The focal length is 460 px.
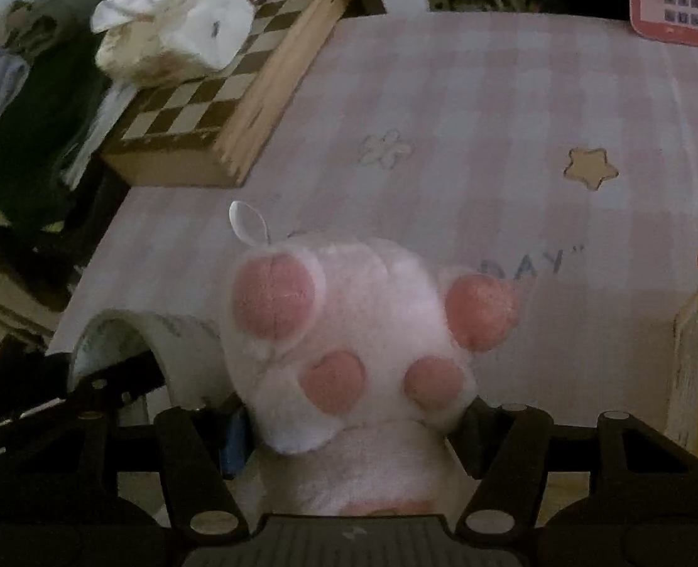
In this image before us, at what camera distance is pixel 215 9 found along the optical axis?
33.3cm

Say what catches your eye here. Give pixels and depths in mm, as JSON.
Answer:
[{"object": "pink-and-white plush paw", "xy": [354, 333], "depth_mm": 100}]

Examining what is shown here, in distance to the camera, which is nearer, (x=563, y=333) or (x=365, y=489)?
(x=365, y=489)

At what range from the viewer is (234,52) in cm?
36.2

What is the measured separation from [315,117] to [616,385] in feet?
0.961

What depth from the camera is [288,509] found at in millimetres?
99

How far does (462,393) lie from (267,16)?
0.412 m

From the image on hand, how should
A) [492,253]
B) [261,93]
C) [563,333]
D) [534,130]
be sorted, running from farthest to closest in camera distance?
[261,93], [534,130], [492,253], [563,333]

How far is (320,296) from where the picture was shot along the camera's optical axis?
3.92 inches

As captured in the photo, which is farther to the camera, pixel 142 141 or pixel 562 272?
pixel 142 141

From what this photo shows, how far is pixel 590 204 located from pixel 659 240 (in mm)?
48

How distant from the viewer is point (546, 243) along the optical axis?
250 mm

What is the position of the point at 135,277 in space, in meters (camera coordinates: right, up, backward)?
(-0.170, 0.004, -0.347)

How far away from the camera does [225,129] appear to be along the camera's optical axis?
32.1 cm

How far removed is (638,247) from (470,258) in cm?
10.0

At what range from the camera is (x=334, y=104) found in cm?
36.4

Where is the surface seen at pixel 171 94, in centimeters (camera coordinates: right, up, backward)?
(-15.8, 16.8, -37.3)

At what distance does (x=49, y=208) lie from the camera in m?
0.388
